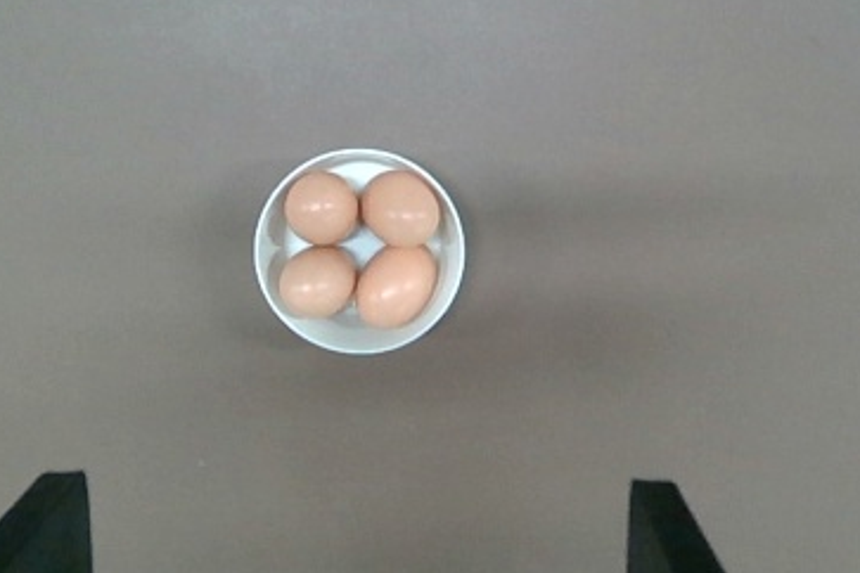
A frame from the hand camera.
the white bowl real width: 12.1 cm.
